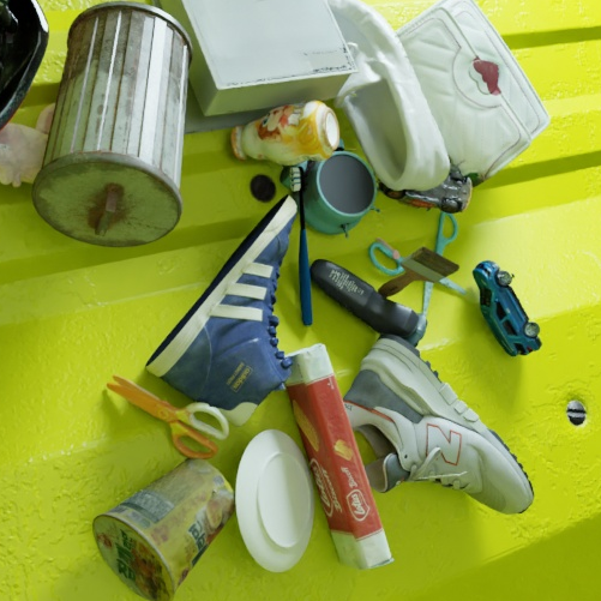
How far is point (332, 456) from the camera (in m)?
1.08
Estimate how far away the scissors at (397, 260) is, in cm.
125.0
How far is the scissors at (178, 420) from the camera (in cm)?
104.4
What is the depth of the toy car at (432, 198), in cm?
124.0
